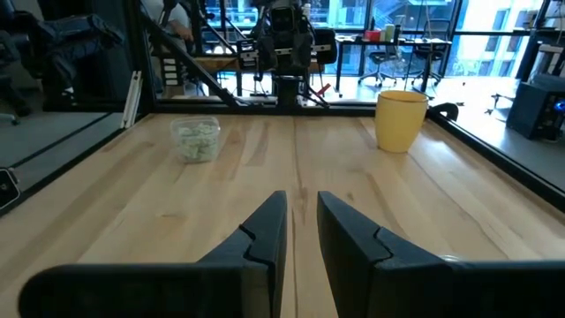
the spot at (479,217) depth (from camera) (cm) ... 36.7
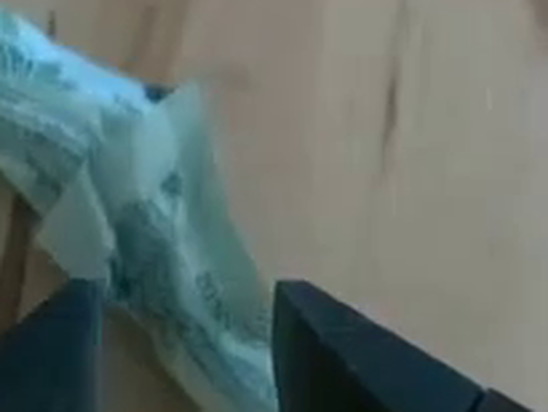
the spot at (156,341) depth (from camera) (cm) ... 11.6
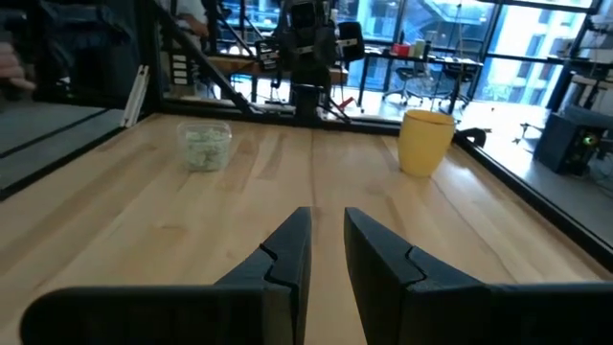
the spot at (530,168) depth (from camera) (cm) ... 309.5
